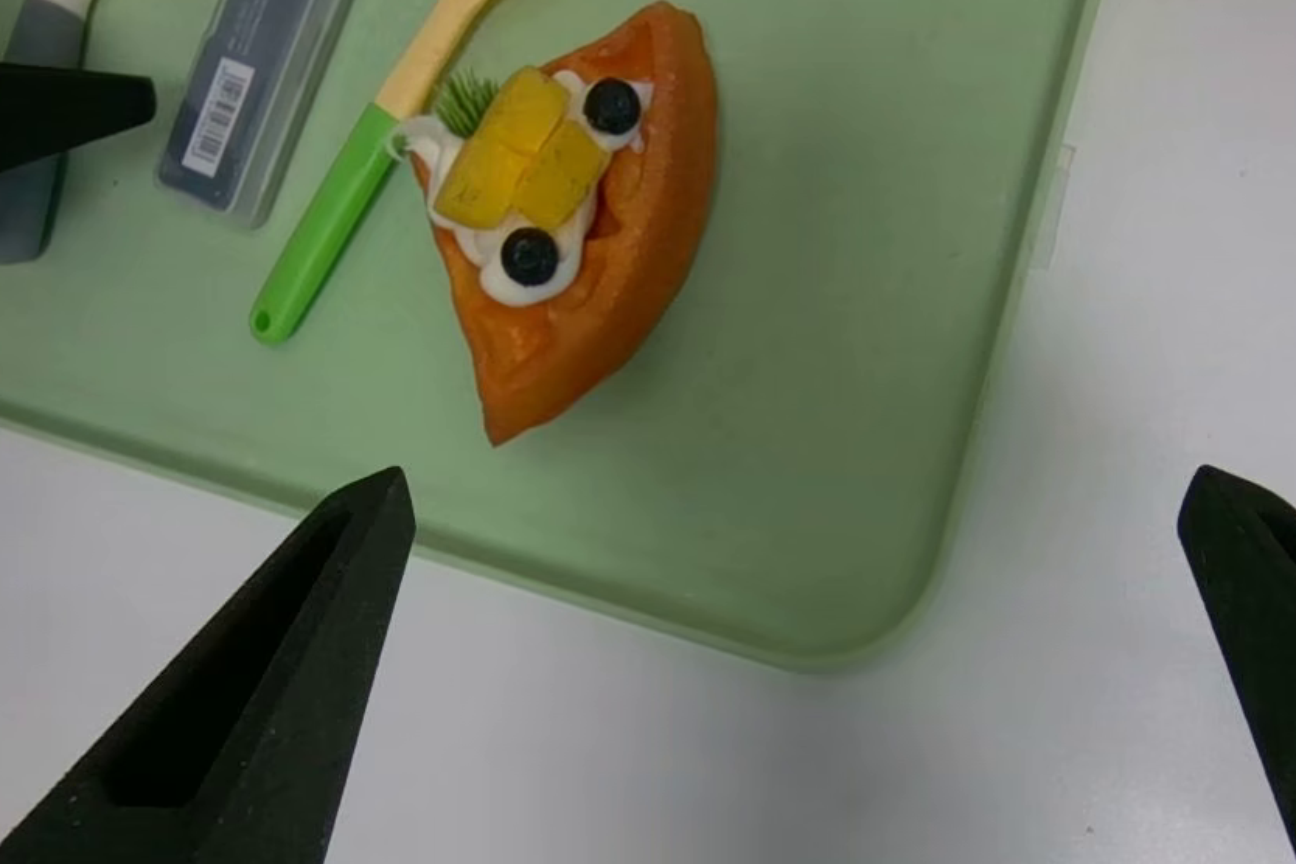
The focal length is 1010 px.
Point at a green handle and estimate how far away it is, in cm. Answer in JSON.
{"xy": [362, 162], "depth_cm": 28.6}
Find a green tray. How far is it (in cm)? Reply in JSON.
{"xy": [729, 504], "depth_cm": 26.4}
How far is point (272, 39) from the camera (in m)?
0.295
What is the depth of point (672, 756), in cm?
26.8
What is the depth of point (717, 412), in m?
0.266
